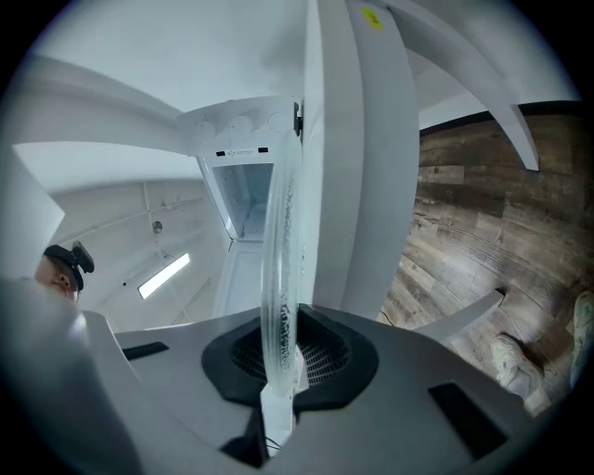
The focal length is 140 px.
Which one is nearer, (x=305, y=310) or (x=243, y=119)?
(x=305, y=310)

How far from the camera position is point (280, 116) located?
204 mm

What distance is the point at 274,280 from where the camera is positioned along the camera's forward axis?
0.248 feet

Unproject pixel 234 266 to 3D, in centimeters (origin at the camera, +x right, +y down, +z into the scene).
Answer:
(-21.4, 10.5, 45.2)

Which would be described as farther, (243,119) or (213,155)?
(213,155)

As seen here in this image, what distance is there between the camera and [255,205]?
2.162 ft

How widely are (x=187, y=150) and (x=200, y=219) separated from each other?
381.5 centimetres

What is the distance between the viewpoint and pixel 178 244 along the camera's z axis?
256.3 centimetres

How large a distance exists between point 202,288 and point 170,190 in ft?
9.517

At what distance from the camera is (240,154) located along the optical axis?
282 millimetres

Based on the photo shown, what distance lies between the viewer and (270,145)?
10.01 inches

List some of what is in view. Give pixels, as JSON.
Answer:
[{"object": "plate", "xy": [277, 270]}]

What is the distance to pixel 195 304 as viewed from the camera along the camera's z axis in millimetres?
3141

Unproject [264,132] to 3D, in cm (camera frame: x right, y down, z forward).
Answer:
(-6.0, -19.7, 22.6)

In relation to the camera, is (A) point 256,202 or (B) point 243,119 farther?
(A) point 256,202

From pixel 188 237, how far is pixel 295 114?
12.345 ft

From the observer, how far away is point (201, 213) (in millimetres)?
3230

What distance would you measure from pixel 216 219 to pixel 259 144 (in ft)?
12.057
